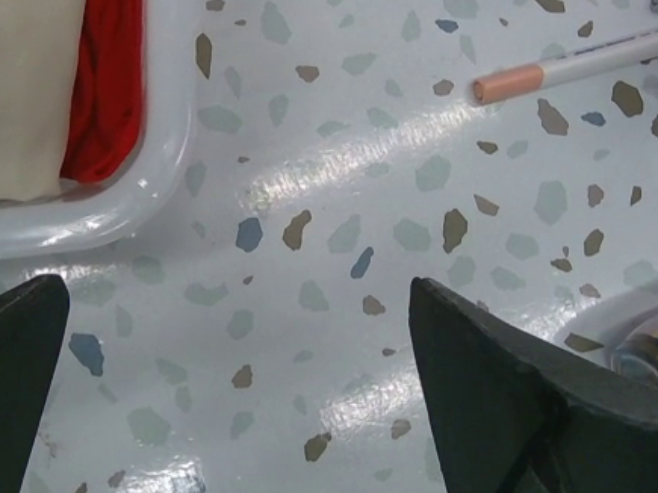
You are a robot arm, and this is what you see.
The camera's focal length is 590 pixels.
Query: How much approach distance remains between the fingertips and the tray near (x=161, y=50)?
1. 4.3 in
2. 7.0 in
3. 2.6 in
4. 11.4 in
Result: 3. 2.6 in
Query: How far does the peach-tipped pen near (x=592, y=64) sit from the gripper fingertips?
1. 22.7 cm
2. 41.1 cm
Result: 1. 22.7 cm
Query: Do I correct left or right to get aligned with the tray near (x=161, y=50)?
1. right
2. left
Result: 2. left
